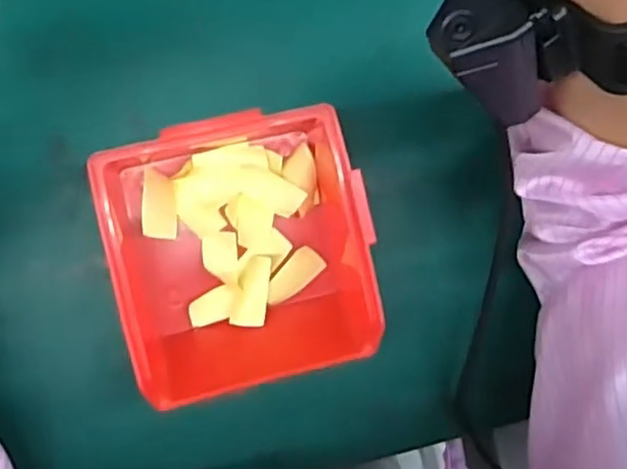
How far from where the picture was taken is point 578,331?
32.4 centimetres

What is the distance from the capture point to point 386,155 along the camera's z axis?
408 millimetres

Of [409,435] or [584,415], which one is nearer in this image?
[584,415]

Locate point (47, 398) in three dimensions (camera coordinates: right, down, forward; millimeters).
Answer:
(-149, 92, 376)

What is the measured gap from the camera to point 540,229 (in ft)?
1.165

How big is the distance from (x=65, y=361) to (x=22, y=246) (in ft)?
0.228

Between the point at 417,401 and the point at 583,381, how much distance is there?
4.86 inches

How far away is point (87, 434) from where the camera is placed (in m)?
0.379

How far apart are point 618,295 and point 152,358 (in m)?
0.236

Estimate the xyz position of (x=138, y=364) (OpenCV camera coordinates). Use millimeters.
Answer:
(-83, 62, 321)

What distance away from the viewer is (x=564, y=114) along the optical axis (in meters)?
0.304

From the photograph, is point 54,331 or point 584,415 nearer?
point 584,415

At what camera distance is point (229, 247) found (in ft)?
1.251

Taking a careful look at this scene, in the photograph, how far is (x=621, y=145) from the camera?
28.7 cm

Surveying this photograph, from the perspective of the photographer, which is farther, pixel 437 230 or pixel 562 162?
pixel 437 230

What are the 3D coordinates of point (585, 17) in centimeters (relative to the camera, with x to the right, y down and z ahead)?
(9.3, -7.5, 23.2)

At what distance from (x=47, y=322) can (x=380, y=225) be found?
0.203 m

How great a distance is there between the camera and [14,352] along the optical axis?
374 millimetres

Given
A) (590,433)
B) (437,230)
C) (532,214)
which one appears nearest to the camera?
(590,433)

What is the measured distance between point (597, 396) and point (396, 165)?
175 millimetres

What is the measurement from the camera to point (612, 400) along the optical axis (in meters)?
0.291

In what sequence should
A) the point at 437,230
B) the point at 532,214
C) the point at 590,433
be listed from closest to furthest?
1. the point at 590,433
2. the point at 532,214
3. the point at 437,230

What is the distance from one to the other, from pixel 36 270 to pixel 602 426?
0.301 m
